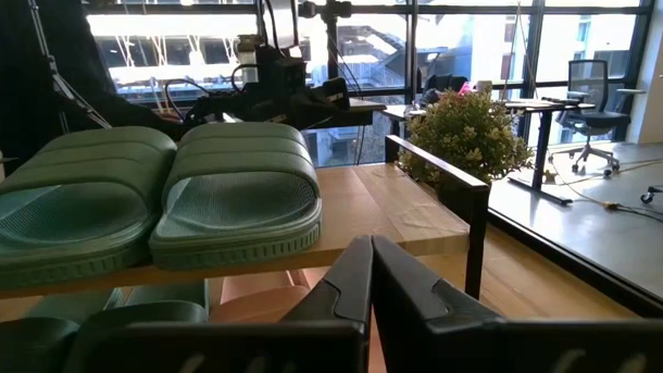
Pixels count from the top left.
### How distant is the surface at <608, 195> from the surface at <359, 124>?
282.8 centimeters

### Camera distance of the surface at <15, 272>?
19.4 centimeters

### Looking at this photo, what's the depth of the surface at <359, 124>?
116.5 centimeters

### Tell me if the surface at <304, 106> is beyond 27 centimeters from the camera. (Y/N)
Y

